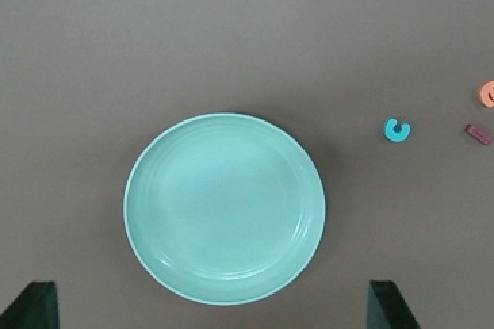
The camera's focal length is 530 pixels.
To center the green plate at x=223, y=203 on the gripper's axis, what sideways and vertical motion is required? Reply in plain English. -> To line the gripper up with the green plate at x=223, y=203 in its own frame, it should move 15 mm to the left and 81 mm down.
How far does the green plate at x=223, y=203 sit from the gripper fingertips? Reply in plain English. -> The distance from the fingertips to the green plate at x=223, y=203 is 372 mm.
